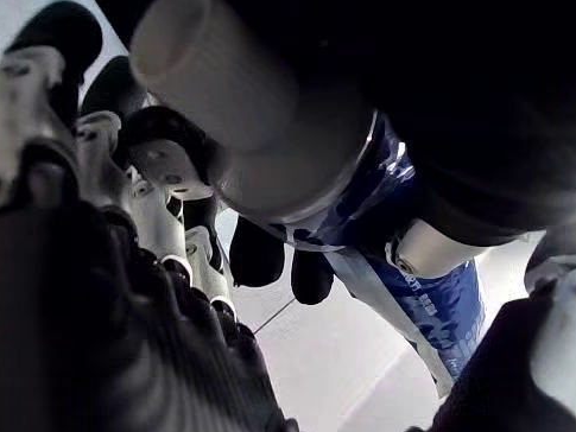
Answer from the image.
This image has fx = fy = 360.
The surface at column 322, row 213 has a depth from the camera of 8.3 cm.
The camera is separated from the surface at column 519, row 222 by 6.4 cm.
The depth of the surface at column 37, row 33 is 7.7 cm.
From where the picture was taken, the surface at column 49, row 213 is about 6.4 cm away.
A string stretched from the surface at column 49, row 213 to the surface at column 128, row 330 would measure 2.4 cm.
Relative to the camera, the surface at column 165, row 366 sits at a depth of 6.4 cm.
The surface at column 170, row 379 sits 6.3 cm from the camera.
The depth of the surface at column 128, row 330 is 6.3 cm.
